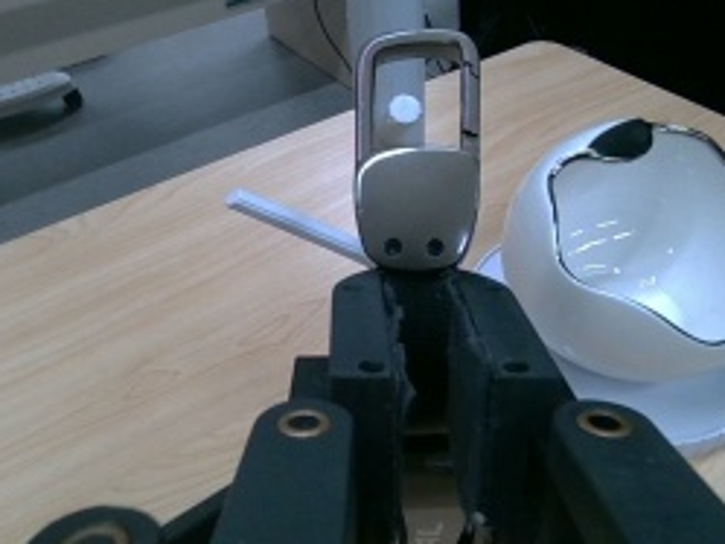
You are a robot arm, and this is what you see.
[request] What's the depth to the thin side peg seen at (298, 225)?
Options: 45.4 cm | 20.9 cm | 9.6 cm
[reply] 20.9 cm
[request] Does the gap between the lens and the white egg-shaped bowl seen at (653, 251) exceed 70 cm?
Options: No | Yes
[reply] No
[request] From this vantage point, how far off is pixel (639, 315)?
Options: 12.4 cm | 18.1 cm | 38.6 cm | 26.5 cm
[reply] 26.5 cm
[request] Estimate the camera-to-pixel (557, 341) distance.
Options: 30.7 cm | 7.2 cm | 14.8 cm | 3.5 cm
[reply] 30.7 cm
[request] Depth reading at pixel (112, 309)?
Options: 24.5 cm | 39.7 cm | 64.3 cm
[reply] 39.7 cm
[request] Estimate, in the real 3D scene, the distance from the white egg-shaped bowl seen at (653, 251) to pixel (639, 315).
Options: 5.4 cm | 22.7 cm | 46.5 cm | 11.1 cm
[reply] 11.1 cm
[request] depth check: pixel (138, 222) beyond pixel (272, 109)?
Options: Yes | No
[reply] No
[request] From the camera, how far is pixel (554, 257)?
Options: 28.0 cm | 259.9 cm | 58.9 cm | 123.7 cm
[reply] 28.0 cm
